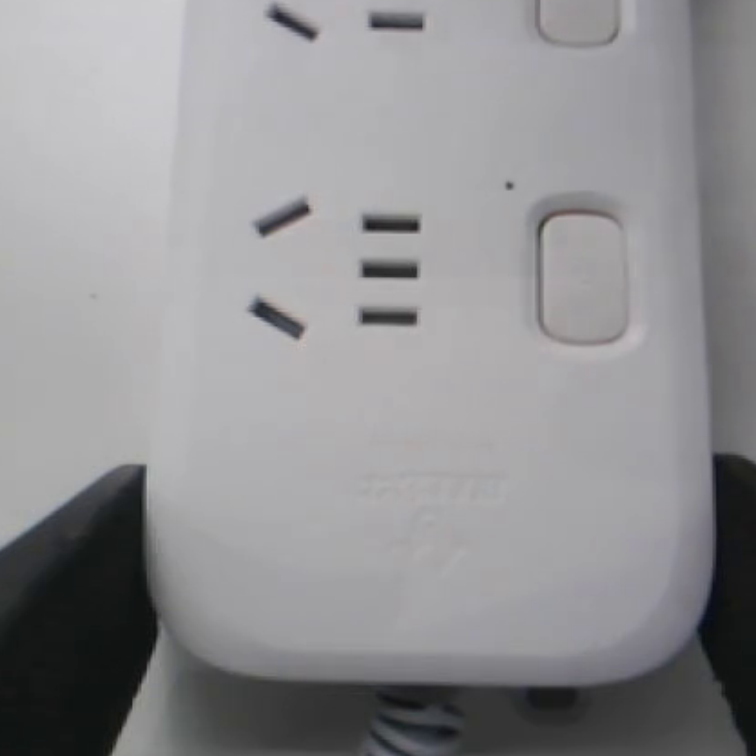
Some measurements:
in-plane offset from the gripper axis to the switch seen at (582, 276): 2 cm right, then 4 cm up.
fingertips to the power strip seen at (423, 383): 3 cm.
